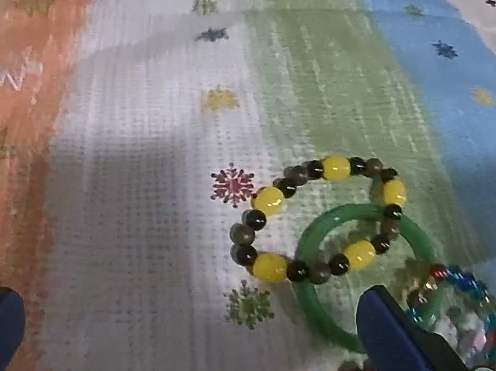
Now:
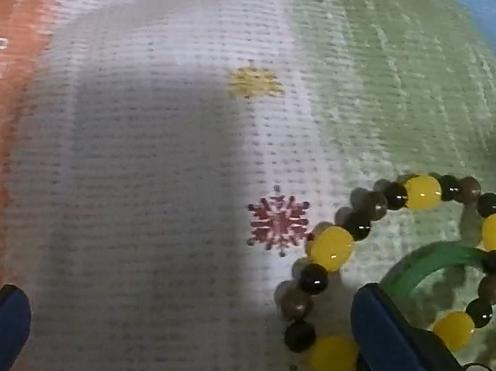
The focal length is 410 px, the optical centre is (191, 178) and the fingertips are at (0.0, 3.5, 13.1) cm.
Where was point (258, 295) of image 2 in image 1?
[217, 231]
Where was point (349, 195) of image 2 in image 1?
[283, 170]
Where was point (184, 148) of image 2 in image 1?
[169, 140]
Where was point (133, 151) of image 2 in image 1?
[135, 141]
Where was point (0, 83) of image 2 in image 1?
[38, 95]
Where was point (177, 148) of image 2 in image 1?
[165, 140]
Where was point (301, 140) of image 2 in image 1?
[250, 136]
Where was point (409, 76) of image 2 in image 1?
[336, 96]
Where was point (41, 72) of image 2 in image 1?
[69, 89]
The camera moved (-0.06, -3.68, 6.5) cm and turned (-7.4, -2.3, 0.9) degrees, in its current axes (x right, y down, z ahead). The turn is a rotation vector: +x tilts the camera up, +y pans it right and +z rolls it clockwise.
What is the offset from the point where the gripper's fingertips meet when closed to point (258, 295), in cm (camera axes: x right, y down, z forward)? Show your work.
Match in image 1: (217, 231)
Lens distortion: small
Corrected for the turn = (217, 231) rotated by (7.4, 2.3, -0.9) degrees = (234, 177)
Disparity in y = 177 - 295 = -118 px
Pixels from centre = 177 - 178 = -1 px
Depth = (focal length * move down - pixels from centre * move ahead) / disparity = (410 * (-3.68) - (-1) * 6.5) / (-118) = (-1508.8 - (-6.5)) / (-118) = -1502.3 / (-118) = 12.7 cm
Right of the camera ≈ 2.2 cm
Down from the camera ≈ 3.8 cm
From the fingertips = (right, down, depth) - fingertips = (2.2, 3.8, 12.7) - (0.0, 3.5, 13.1) = (2.2, 0.3, -0.4) cm
Is that point where the fingertips would close? maybe
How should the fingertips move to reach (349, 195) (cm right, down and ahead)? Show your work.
Match in image 1: (283, 170)
Lens distortion: small
Corrected for the turn = (283, 170) rotated by (7.4, 2.3, -0.9) degrees = (301, 115)
Disparity in y = 115 - 195 = -80 px
Pixels from centre = 115 - 178 = -63 px
Depth = (focal length * move down - pixels from centre * move ahead) / disparity = (410 * (-3.68) - (-63) * 6.5) / (-80) = (-1508.8 - (-409.5)) / (-80) = -1099.3 / (-80) = 13.7 cm
Right of the camera ≈ 5.6 cm
Down from the camera ≈ 0.6 cm
From the fingertips = (right, down, depth) - fingertips = (5.6, 0.6, 13.7) - (0.0, 3.5, 13.1) = (5.6, -2.9, 0.6) cm
Is that point where the fingertips would close? no
